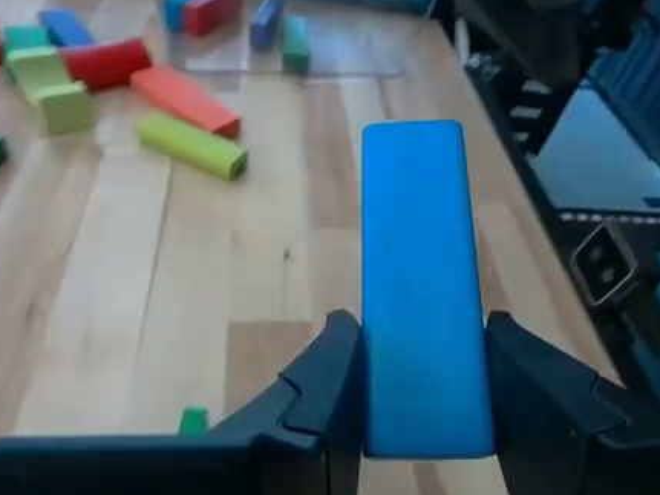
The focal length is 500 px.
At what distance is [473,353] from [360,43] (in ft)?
1.605

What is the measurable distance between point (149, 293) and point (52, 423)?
0.257 ft

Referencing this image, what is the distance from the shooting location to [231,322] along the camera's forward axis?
27.6cm

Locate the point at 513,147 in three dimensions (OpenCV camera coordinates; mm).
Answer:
(167, -91, 438)

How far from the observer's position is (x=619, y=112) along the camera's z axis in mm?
2360

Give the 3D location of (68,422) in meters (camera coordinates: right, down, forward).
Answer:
(-0.116, 0.078, 0.229)

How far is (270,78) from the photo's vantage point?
1.466 ft

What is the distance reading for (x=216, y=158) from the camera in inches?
13.59

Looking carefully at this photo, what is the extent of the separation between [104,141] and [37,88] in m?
0.057

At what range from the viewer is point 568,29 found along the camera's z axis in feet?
0.545

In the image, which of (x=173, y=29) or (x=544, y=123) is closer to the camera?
(x=173, y=29)

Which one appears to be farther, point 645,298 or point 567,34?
point 645,298

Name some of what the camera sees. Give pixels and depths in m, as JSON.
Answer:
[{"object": "long blue block", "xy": [414, 264], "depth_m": 0.103}]

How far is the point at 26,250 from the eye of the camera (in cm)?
28.8

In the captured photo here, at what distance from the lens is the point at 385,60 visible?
0.508 meters

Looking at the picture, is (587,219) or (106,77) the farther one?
(587,219)

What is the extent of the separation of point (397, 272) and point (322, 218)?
9.47 inches

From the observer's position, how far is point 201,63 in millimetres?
445
